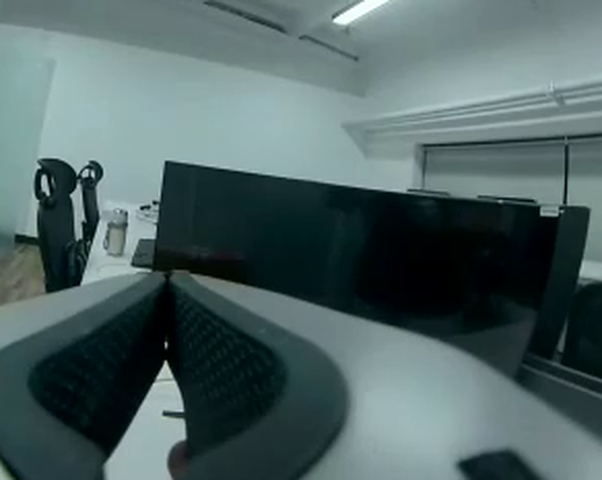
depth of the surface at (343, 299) The surface at (343, 299) sits about 1.6 ft away.
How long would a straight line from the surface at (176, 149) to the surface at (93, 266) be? It's about 8.4 ft.
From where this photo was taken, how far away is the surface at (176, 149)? I'd estimate 10.8 ft.
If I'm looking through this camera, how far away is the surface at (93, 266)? The camera is 3.6 ft from the surface at (93, 266).
